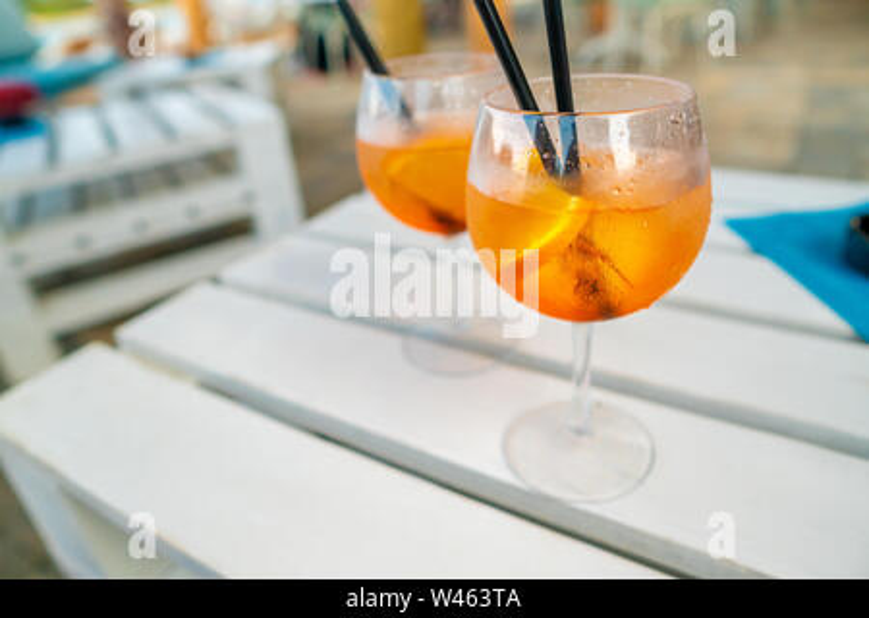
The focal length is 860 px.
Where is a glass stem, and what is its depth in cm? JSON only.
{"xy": [580, 379], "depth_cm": 43.8}
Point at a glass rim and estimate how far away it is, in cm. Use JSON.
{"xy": [672, 103], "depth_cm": 35.2}
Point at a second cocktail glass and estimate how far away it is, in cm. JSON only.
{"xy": [425, 165], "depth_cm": 47.6}
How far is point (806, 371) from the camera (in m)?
0.473
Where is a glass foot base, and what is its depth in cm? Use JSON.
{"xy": [580, 452], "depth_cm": 44.1}
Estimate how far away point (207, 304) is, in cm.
60.3
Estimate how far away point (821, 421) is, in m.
0.438
